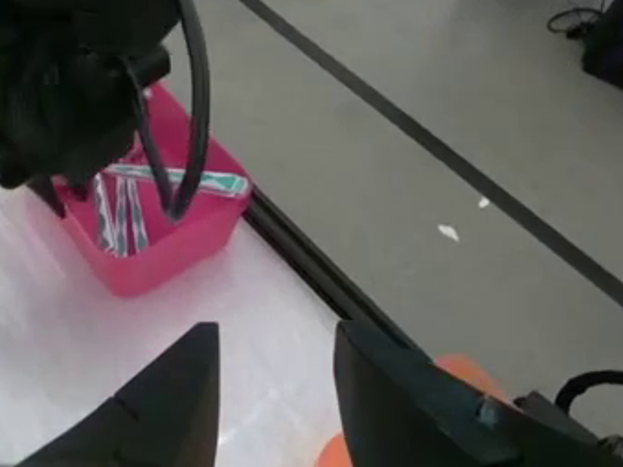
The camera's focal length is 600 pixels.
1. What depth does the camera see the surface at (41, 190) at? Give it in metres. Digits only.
0.37
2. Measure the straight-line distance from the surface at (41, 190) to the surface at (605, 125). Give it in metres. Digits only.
2.14
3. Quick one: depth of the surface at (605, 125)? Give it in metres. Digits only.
2.15
